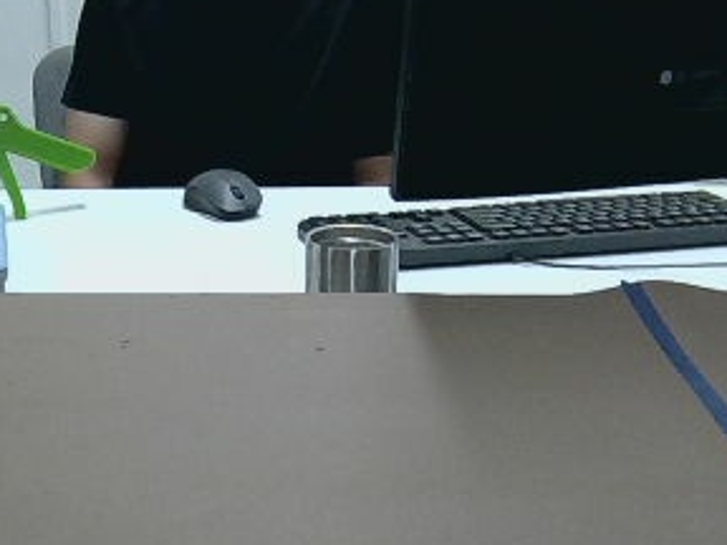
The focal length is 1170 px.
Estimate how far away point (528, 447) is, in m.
0.488
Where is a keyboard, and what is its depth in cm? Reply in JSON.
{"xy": [546, 223], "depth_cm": 112.7}
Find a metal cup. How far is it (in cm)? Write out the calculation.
Position in the image: (349, 256)
Edges: (307, 259), (397, 256)
Apparent span = √((397 − 307)² + (259 − 256)²) = 90 px
Real span ≈ 5.5 cm
Depth = focal length × real span / apparent span = 1170 × 5.5 / 90 = 71.5 cm
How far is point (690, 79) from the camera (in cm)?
74.3
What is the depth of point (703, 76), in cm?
74.6
